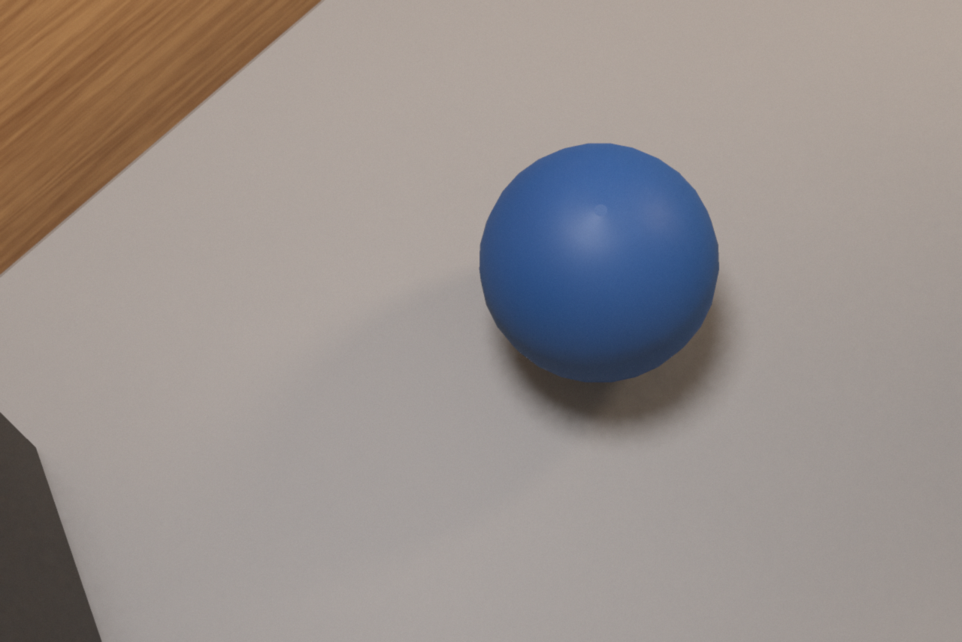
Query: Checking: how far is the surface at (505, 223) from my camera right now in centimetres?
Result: 42.9 cm from the camera.
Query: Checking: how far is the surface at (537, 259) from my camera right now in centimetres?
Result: 41.9 cm from the camera.
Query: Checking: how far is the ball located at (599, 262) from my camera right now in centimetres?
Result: 41.4 cm from the camera.
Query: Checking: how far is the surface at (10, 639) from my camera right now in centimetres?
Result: 34.9 cm from the camera.
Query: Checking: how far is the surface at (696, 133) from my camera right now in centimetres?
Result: 49.8 cm from the camera.
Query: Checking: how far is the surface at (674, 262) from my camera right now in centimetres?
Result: 41.9 cm from the camera.
